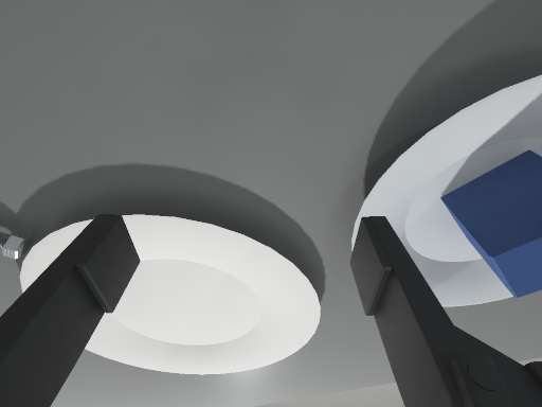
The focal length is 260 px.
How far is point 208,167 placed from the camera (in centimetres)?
15.5

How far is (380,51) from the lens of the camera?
11.8 centimetres

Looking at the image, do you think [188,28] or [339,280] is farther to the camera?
[339,280]

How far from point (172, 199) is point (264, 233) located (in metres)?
0.066

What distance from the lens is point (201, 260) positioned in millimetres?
197

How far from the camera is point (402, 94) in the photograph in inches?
5.12

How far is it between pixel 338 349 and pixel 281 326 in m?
0.098

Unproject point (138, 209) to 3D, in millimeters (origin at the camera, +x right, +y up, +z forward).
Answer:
(-88, -4, 175)

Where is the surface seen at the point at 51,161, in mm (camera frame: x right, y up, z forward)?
(-127, 24, 153)

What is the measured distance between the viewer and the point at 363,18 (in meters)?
0.111

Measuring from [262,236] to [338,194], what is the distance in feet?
0.203

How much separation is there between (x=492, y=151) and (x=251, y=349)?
268mm

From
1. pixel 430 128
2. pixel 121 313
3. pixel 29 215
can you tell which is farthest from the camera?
pixel 121 313

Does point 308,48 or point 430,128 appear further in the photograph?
point 430,128

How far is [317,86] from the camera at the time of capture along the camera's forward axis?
12.8 cm

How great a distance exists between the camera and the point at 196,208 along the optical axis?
174 mm

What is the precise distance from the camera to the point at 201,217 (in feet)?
0.589
